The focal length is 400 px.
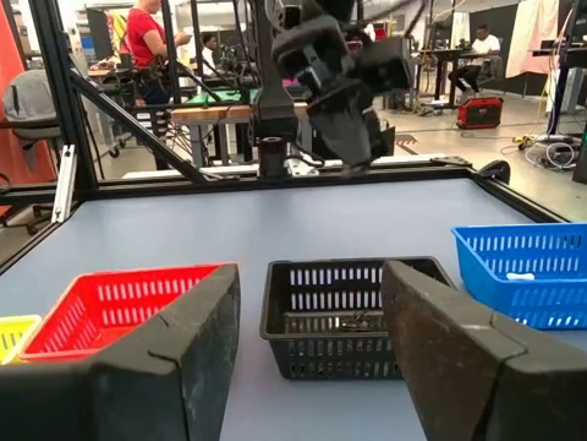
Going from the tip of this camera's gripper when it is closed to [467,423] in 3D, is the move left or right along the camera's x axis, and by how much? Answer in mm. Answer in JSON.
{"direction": "right", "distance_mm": 26}

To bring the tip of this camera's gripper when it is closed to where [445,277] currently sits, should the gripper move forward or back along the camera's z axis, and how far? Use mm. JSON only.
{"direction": "forward", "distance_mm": 235}

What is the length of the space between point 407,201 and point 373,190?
0.078 meters

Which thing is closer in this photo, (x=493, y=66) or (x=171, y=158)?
(x=171, y=158)

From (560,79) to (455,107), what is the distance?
40.50 inches

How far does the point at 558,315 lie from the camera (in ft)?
1.122

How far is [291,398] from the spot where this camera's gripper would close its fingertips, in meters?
0.215

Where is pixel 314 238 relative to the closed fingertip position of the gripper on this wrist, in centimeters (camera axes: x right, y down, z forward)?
(2.4, 0.5, 43.5)

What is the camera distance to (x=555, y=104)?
3401mm

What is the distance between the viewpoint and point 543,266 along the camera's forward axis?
431mm

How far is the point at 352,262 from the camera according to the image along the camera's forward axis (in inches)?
14.66

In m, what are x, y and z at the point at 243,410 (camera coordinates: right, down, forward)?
(-0.036, 0.137, 0.282)

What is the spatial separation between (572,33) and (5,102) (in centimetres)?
405.6

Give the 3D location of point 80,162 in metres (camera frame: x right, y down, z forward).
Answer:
(-0.399, -0.109, 0.716)

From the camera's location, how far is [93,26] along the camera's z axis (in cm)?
341.6

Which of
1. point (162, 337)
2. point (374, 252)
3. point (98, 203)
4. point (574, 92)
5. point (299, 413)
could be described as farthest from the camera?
point (574, 92)

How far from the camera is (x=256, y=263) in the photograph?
1.581ft

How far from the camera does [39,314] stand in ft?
1.299

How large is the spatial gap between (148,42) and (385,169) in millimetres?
1878

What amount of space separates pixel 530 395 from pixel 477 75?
174.69 inches

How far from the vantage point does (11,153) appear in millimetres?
2749

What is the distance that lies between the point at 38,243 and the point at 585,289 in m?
0.650

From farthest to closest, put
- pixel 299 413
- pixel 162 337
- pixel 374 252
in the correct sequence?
1. pixel 374 252
2. pixel 299 413
3. pixel 162 337

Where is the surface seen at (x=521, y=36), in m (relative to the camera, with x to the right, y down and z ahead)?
(2.003, -1.622, 3.594)

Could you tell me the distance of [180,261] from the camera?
49.5cm

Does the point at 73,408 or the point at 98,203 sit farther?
the point at 98,203

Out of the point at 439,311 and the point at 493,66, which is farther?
the point at 493,66
